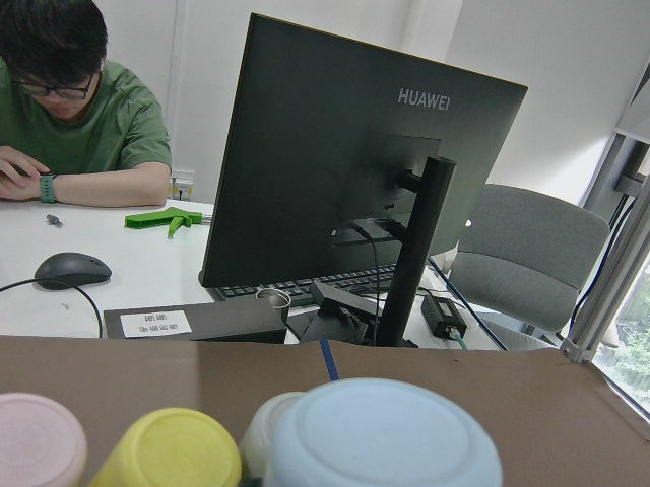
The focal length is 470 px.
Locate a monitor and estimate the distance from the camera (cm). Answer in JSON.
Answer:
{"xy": [356, 172], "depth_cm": 61.2}

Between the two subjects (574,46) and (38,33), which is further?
(574,46)

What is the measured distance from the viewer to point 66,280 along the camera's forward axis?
73.6 cm

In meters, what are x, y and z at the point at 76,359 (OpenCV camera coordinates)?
(-0.247, 0.117, 0.464)

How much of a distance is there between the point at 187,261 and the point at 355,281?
1.081ft

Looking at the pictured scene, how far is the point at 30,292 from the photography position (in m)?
0.708

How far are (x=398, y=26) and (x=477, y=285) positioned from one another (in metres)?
1.146

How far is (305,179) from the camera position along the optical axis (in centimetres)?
56.9

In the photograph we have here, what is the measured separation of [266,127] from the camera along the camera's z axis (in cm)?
50.4

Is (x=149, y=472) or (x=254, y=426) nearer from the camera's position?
(x=149, y=472)

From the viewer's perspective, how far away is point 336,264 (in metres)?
0.689

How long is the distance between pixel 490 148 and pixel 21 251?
2.673 ft

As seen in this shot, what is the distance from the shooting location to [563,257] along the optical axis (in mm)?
1543

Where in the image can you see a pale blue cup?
(382, 436)

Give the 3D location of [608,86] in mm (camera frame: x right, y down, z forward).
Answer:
(1182, -651, 1958)

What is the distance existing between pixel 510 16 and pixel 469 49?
0.607 ft

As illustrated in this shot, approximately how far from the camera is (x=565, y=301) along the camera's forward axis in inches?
59.81

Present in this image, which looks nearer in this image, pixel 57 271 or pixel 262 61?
pixel 262 61

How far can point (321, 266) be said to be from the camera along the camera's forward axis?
67.0 centimetres
